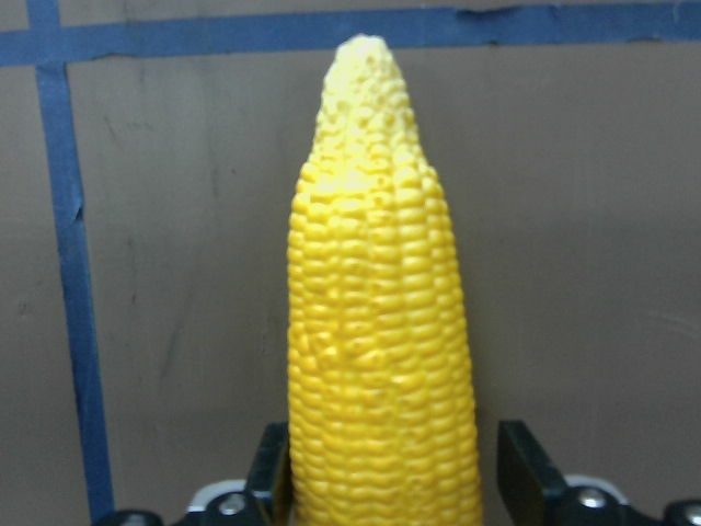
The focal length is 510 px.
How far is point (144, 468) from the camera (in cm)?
17.5
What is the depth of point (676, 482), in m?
0.154
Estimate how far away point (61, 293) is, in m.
0.166
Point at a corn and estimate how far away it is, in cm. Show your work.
Position in the image: (383, 433)
Endpoints: (289, 290), (459, 277)
Apparent size = √((459 - 289)² + (290 - 277)²) = 170 px
True size ≈ 3.9 cm
Depth = focal length · true size / apparent size = 510 · 3.9 / 170 = 11.7 cm
